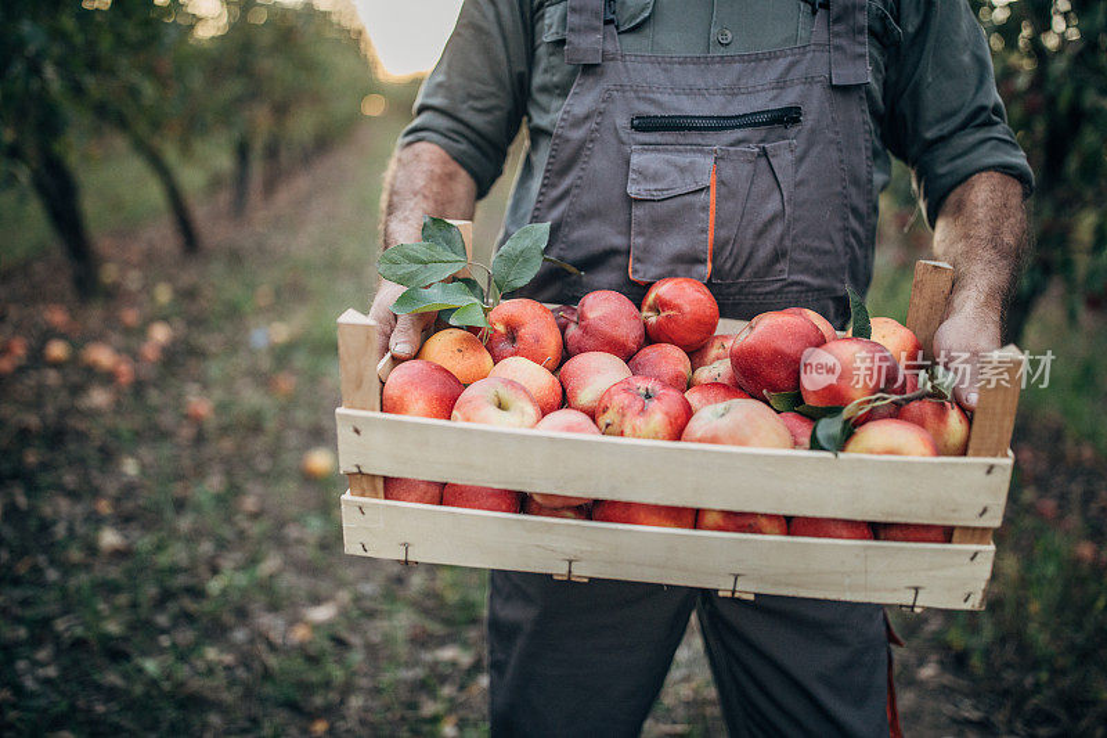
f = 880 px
farther one between the wooden crate at (685, 483) and the dark trousers at (638, 644): dark trousers
the apple at (738, 425) distance to camera (centimetres): 66.1
farther object (the crate slat at (680, 470) | pixel (1003, 151)): pixel (1003, 151)
pixel (876, 501) depth (from camera) (centimetres): 63.0
